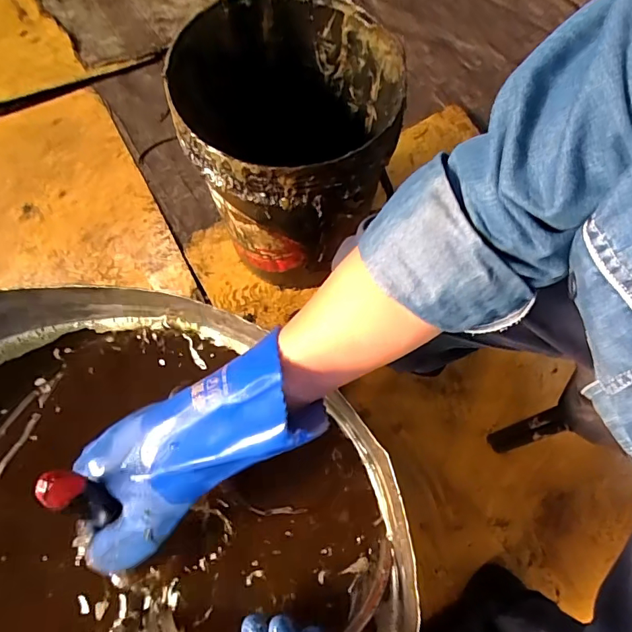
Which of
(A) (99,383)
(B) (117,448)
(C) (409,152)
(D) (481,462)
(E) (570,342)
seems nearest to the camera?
(B) (117,448)

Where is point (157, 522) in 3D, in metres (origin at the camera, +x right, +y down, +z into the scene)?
(-0.108, 0.143, 0.323)

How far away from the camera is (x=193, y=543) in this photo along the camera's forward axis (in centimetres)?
42.6

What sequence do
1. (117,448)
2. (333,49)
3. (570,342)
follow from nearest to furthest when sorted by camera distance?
(117,448) < (570,342) < (333,49)

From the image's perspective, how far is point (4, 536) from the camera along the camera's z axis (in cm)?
43.7

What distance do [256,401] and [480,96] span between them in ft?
3.079

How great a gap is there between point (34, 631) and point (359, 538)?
0.291m

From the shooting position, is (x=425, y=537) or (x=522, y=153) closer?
(x=522, y=153)

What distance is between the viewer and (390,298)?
0.302 meters

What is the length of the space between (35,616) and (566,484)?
2.357 feet

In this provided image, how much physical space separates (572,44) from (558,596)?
73.3 centimetres

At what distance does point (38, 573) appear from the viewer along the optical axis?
42.6cm

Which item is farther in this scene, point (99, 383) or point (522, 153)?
point (99, 383)

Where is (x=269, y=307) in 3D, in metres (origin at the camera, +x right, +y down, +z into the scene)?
(-0.078, -0.013, 0.812)

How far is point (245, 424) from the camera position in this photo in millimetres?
289

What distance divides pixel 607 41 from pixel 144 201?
2.720 feet

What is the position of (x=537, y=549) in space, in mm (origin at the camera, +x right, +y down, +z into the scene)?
(344, 363, 680)

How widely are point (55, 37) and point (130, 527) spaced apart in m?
1.065

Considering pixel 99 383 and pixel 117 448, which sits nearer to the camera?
pixel 117 448

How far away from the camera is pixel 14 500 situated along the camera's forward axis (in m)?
0.448

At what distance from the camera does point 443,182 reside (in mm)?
288

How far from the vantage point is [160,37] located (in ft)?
3.184

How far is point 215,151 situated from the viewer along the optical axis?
53.9 centimetres
